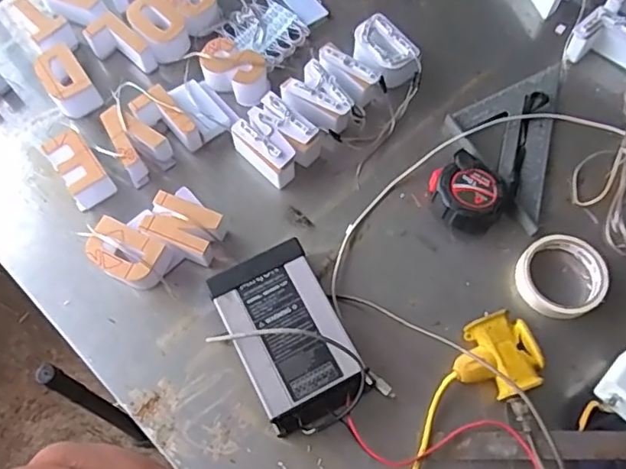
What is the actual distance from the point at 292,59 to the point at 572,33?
0.368 meters

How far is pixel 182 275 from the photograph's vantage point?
66.1 centimetres

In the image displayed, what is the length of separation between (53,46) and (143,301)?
0.366 meters

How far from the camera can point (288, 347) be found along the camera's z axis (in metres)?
0.580

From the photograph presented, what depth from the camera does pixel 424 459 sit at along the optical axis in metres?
0.581

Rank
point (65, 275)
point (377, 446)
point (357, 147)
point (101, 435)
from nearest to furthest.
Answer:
point (377, 446)
point (65, 275)
point (357, 147)
point (101, 435)

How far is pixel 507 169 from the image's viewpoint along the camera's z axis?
700mm

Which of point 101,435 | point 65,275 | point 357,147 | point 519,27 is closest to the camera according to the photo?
point 65,275

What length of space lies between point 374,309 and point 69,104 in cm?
45.9

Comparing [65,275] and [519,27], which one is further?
[519,27]

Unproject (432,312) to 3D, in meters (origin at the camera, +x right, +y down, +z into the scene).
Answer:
(0.132, 0.087, 0.645)

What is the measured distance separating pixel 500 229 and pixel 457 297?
0.098m

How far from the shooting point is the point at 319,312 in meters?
0.599

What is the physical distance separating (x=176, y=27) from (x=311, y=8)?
0.188 metres

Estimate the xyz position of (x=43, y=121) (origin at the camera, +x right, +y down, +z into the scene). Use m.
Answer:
(-0.358, -0.150, 0.748)

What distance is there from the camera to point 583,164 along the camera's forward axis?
722mm

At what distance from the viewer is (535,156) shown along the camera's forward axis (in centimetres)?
71.5

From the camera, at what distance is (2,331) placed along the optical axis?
55.62 inches

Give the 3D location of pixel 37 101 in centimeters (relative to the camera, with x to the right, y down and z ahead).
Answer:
(-38.4, -18.6, 78.7)

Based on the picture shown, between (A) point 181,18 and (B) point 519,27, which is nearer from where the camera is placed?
(A) point 181,18

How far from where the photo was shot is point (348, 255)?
67.3 cm

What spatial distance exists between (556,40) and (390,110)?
0.268 metres

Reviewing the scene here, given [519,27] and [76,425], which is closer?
[519,27]
